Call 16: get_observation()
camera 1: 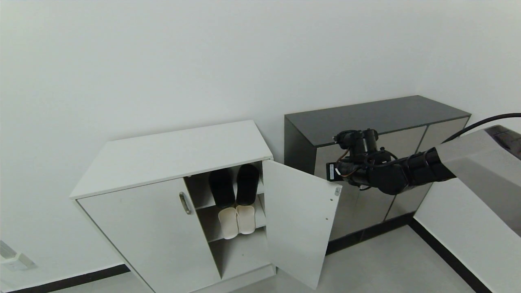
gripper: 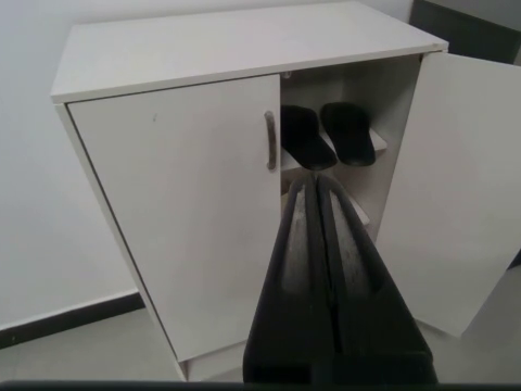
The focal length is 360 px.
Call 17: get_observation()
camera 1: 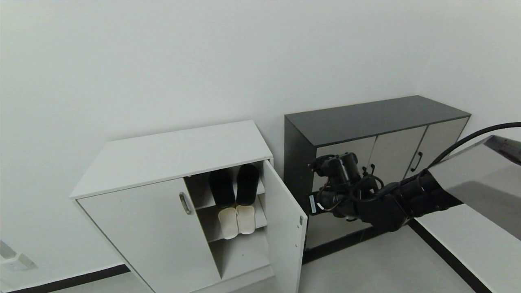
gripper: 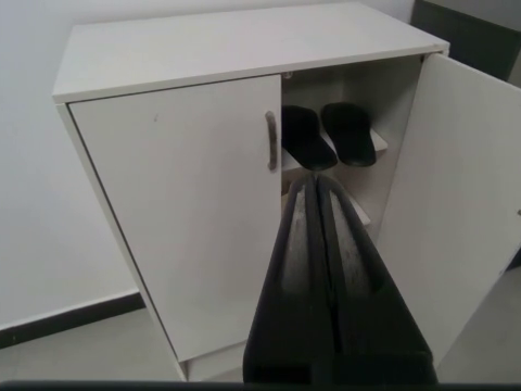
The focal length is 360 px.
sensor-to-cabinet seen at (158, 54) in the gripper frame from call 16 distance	42 cm
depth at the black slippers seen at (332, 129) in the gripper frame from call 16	65 cm
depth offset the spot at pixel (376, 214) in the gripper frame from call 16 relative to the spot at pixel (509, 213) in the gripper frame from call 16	18 cm
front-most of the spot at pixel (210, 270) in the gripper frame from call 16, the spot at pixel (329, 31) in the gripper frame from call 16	the spot at pixel (329, 31) in the gripper frame from call 16
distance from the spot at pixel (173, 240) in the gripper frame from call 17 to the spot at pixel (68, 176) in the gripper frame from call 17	31 cm
